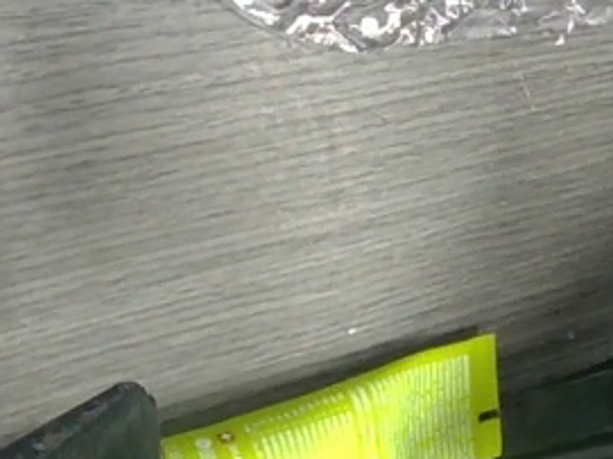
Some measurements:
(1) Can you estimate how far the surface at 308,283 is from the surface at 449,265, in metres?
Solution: 0.042 m
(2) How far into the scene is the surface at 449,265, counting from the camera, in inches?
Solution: 10.3 in
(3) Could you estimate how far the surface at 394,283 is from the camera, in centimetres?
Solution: 25.7 cm
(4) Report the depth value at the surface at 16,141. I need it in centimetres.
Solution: 20.9 cm
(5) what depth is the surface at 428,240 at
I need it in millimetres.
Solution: 259 mm
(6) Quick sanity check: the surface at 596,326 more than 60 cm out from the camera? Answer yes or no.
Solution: no
